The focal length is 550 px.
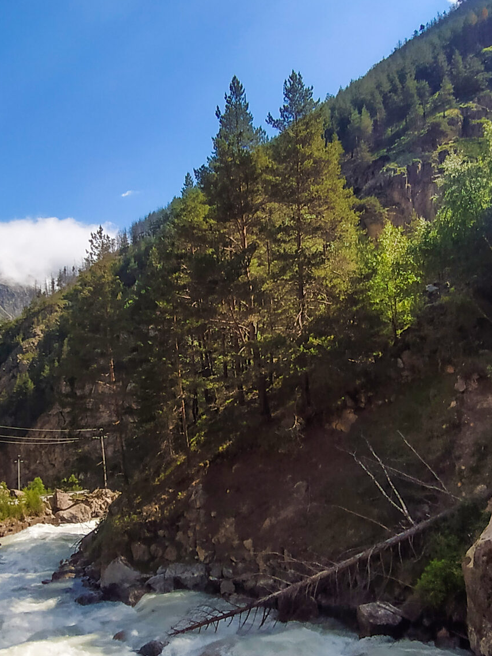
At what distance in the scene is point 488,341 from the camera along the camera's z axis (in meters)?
23.0

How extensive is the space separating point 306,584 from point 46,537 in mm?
28628

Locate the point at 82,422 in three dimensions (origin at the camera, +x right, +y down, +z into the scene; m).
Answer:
(-12.96, 7.52, 41.94)

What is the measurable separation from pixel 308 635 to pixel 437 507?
17.2 ft

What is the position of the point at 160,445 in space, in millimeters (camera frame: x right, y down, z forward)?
(-4840, 6631, 30096)

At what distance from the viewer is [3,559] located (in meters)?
31.7

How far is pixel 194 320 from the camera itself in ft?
93.6

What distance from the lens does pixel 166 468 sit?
28583mm

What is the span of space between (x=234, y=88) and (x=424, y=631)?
29.0 meters

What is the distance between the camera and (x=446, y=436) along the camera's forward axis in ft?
65.8

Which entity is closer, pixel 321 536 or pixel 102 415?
pixel 321 536

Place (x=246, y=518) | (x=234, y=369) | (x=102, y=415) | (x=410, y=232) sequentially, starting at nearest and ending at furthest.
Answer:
1. (x=246, y=518)
2. (x=234, y=369)
3. (x=410, y=232)
4. (x=102, y=415)

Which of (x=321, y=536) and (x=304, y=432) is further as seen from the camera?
(x=304, y=432)

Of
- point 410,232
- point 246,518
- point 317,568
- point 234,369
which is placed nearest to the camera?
point 317,568

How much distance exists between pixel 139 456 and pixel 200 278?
13117 mm

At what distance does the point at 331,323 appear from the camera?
77.7ft

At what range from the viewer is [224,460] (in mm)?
25538

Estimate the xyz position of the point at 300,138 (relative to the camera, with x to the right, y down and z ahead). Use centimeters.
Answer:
(246, -890, 2718)

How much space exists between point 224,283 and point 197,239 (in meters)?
4.22

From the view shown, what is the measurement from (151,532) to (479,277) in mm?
18262

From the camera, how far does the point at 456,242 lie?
2596cm

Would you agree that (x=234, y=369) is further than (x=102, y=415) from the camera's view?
No

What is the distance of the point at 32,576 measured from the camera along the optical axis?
87.6ft
